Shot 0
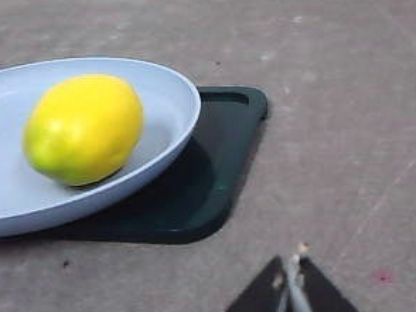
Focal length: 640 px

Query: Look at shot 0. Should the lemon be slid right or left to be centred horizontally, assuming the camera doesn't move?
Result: right
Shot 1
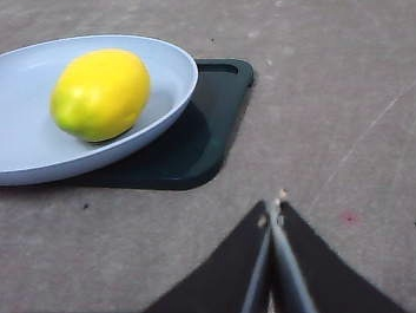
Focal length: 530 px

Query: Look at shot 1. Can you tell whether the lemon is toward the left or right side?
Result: left
